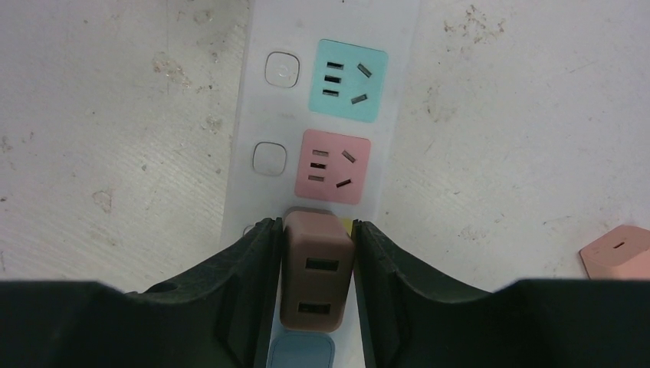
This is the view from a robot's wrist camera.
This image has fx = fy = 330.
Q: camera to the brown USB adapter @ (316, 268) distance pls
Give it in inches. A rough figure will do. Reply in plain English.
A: From the lens, the brown USB adapter @ (316, 268) is about 5 inches away.
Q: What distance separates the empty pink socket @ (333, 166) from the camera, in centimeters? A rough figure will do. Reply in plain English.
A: In camera coordinates, the empty pink socket @ (333, 166) has a depth of 17 centimeters.
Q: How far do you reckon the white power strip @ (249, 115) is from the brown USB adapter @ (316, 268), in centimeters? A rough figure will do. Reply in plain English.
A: Measured in 3D, the distance from the white power strip @ (249, 115) to the brown USB adapter @ (316, 268) is 8 centimeters.
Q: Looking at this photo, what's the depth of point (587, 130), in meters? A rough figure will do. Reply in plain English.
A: In this image, the depth of point (587, 130) is roughly 0.22 meters.
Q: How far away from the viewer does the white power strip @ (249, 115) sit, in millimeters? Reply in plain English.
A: The range from the camera to the white power strip @ (249, 115) is 157 millimeters.
